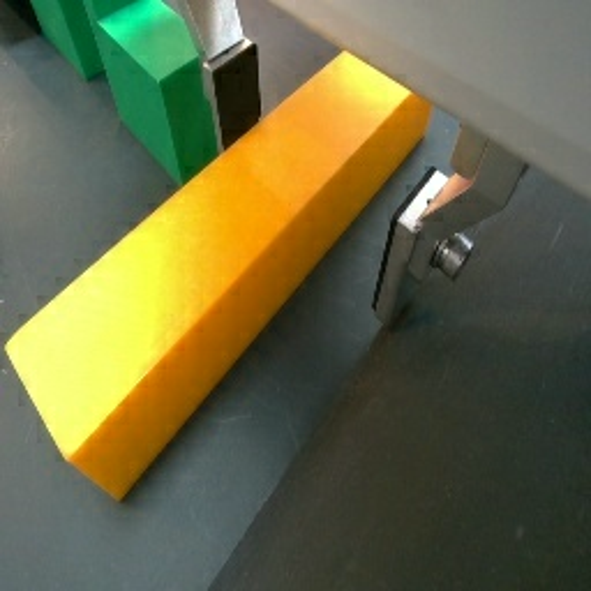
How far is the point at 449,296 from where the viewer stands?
12.5 cm

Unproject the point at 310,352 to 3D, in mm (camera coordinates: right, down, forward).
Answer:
(9, 17, 145)

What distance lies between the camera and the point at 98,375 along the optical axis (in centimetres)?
10.1

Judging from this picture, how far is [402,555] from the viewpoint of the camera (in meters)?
0.074

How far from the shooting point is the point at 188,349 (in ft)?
0.365

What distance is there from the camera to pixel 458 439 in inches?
3.32

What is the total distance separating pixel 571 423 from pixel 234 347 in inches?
3.92

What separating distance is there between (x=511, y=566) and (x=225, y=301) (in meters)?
0.087

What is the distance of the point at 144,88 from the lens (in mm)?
162

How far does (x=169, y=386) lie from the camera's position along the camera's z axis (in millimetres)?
112

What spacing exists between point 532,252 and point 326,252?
0.263 feet

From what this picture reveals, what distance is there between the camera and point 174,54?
155 millimetres

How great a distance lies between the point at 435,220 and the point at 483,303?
3.0cm

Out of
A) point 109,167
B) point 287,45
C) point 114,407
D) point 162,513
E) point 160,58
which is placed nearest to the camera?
point 114,407

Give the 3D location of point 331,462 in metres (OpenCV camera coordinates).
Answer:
(0.012, 0.037, 0.106)

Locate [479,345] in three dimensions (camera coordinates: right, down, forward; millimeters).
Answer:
(53, 11, 101)

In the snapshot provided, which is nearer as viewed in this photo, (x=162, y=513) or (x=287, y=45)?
(x=162, y=513)

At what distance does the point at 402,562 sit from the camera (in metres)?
0.073

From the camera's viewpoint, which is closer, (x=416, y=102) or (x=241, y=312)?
(x=241, y=312)

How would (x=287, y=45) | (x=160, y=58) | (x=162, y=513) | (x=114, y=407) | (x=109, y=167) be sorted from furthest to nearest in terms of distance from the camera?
1. (x=287, y=45)
2. (x=109, y=167)
3. (x=160, y=58)
4. (x=162, y=513)
5. (x=114, y=407)

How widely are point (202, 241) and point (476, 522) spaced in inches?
3.78

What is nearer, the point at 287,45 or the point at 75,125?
the point at 75,125

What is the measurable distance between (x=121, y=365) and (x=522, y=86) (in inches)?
4.03
